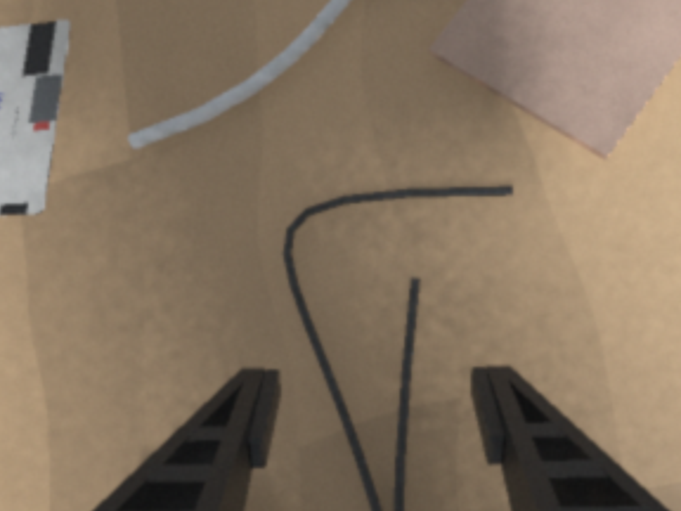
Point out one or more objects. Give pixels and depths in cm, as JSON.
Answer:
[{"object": "tile", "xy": [578, 27], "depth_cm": 20.3}, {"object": "card", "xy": [1, 121], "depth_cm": 26.1}]

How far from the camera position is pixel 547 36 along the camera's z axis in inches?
8.06

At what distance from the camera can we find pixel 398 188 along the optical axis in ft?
0.702

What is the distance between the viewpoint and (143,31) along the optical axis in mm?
253

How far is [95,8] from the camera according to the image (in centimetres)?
26.1
